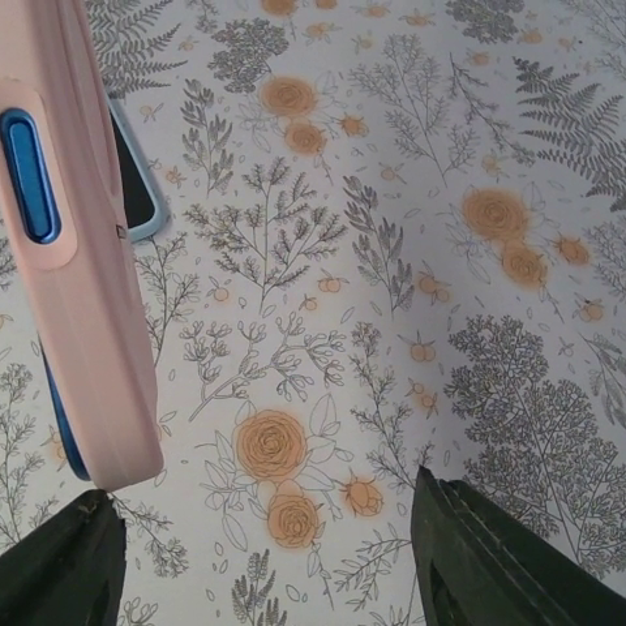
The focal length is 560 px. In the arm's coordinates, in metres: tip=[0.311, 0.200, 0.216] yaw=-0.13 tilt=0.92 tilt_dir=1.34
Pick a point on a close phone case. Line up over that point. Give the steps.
Close phone case: at (33, 74)
Spot straight below the gripper: (232, 572)
Error right in the picture ≈ -0.039 m
Error up in the picture ≈ 0.053 m
Picture right, in the arm's axes = (cos(yaw), sin(yaw)) = (cos(-0.13), sin(-0.13)) = (0.992, -0.130)
Picture up, in the arm's axes = (-sin(yaw), cos(yaw)) = (0.130, 0.992)
Move = error right × picture right + error up × picture up = -0.039 × (0.992, -0.130) + 0.053 × (0.130, 0.992) = (-0.032, 0.058) m
Goal = tip + move = (0.311, 0.200) + (-0.032, 0.058) = (0.279, 0.258) m
Distance to move = √((-0.032)² + 0.058²) = 0.066 m
Lined up already (within 0.02 m)? 0.066 ≥ 0.02, so no
